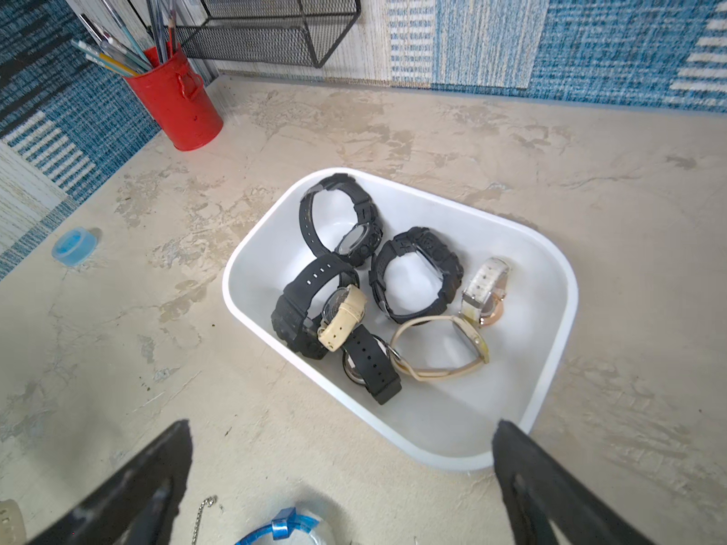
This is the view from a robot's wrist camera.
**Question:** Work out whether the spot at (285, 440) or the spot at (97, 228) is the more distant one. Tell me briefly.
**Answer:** The spot at (97, 228) is farther.

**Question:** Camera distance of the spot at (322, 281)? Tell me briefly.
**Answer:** 23.3 centimetres or so.

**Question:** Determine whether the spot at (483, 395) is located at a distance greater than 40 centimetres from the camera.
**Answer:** no

